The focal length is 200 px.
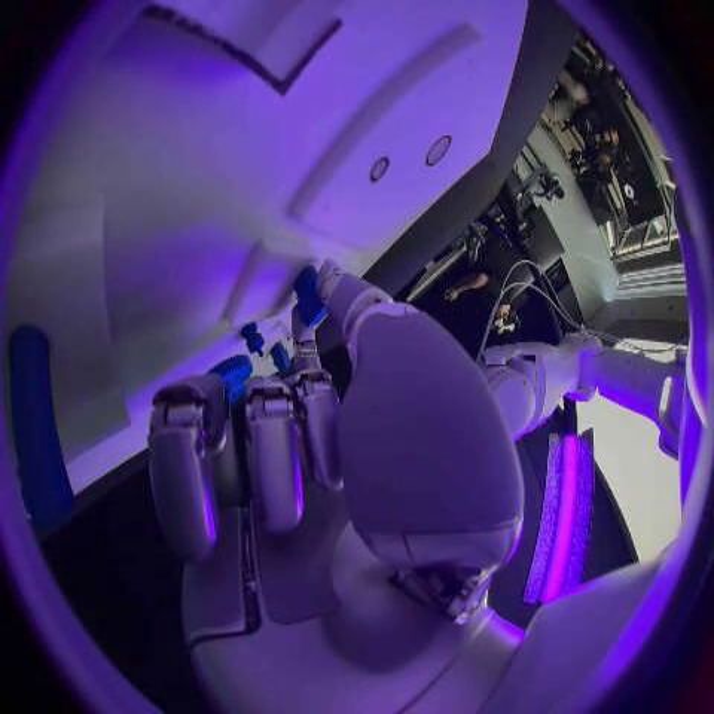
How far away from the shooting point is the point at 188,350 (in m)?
0.101

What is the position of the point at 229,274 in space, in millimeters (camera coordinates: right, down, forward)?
(-61, -33, 86)

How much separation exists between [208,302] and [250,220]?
0.043 metres

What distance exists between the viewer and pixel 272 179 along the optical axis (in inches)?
2.49

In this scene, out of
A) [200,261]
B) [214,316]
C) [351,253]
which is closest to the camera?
[200,261]

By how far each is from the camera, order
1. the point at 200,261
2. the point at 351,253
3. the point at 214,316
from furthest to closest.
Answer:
1. the point at 351,253
2. the point at 214,316
3. the point at 200,261

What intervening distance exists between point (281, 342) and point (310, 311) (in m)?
0.122

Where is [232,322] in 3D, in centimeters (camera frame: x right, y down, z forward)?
(-7.3, -1.7, 10.9)

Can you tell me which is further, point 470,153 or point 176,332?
point 470,153

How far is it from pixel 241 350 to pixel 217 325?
0.058 m

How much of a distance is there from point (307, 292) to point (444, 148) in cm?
11.9

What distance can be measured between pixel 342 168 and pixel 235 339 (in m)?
0.124

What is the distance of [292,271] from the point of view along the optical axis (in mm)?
118

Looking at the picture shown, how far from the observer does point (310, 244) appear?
111 mm

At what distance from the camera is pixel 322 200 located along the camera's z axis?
0.081 metres

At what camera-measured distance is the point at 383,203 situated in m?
0.118

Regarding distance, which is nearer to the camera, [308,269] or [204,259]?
[204,259]

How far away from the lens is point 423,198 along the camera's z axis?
15.1 cm

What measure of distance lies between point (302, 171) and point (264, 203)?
19 millimetres

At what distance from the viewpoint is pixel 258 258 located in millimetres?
89

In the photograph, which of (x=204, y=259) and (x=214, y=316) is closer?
(x=204, y=259)

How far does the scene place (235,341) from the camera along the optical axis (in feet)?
0.472

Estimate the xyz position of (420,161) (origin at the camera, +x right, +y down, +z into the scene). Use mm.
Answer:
(43, -98, 98)
